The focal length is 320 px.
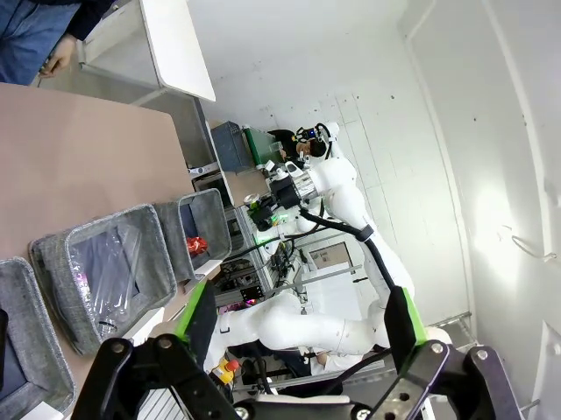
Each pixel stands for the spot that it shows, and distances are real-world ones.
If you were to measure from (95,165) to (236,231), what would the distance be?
1.425m

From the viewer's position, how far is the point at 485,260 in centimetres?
270.8

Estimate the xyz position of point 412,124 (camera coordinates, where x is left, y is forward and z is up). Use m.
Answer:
(-1.383, 3.060, 0.947)

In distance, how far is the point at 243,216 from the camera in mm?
1919

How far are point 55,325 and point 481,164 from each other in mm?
2908

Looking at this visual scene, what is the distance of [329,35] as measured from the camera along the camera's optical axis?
113.88 inches

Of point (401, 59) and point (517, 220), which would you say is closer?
point (517, 220)

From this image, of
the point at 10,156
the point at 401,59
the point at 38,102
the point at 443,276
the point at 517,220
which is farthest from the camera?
the point at 443,276

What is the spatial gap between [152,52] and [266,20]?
1.843 metres

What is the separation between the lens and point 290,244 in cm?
246.1

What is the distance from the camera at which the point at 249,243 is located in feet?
6.479

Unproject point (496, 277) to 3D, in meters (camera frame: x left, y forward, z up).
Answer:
(-2.079, 2.533, -0.609)

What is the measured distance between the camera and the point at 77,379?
16.68 inches

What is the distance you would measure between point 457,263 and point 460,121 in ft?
5.442

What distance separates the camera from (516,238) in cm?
201.9

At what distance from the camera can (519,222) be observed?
1960 millimetres

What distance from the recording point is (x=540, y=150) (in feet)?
4.844

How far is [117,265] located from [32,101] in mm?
401

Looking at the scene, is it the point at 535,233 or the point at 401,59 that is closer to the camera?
the point at 535,233

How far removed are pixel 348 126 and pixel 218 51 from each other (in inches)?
60.35

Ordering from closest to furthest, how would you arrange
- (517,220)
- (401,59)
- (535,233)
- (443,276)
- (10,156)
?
(10,156), (535,233), (517,220), (401,59), (443,276)

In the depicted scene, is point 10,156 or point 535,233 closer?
point 10,156

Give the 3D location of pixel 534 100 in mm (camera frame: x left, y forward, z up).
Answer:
(-1510, 1370, 684)
